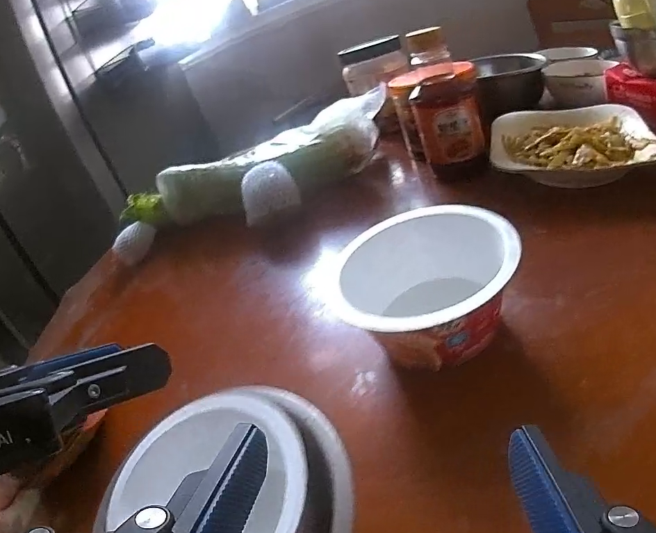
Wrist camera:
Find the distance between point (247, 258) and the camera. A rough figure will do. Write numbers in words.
Forty-four centimetres.
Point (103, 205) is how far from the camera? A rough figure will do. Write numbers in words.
One hundred centimetres.
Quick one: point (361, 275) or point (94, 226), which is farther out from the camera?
Point (94, 226).
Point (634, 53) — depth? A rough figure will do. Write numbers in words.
Thirty-two centimetres.
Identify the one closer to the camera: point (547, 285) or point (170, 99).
Point (547, 285).
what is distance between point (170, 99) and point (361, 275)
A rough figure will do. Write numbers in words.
One hundred thirty-two centimetres.
